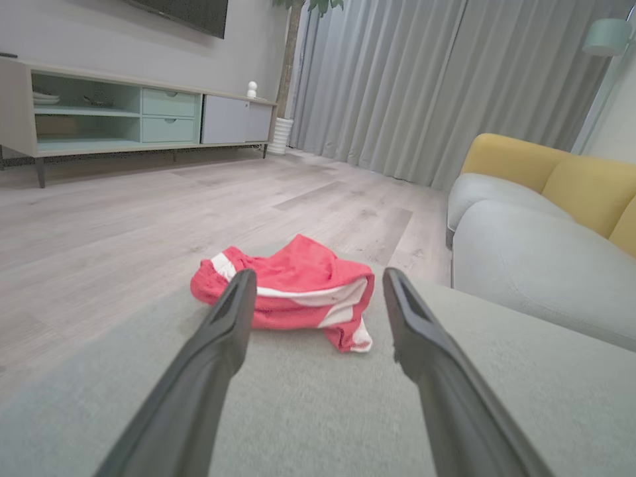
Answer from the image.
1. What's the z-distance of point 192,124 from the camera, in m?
2.05
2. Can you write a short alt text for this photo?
A robot gripper reaches toward a crumpled red and white cloth in a living room with a yellow and grey sofa.
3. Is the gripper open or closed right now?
The gripper is open, with a gap between its two fingers.
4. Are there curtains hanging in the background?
Yes, long grey curtains hang at the back of the room.
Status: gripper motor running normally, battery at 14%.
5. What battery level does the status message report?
The battery is at 14%.
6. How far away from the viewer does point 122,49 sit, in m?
1.83
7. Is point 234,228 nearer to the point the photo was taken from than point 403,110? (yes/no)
yes
